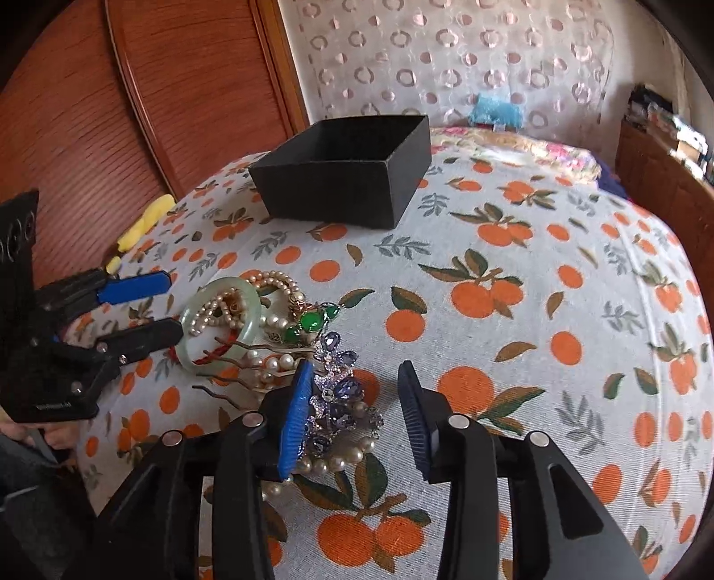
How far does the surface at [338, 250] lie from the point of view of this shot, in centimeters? ~19.8 cm
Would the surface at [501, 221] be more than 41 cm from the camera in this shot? No
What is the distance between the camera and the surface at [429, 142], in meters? ~0.235 m
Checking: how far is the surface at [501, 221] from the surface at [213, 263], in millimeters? ~246 mm
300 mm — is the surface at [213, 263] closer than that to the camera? Yes
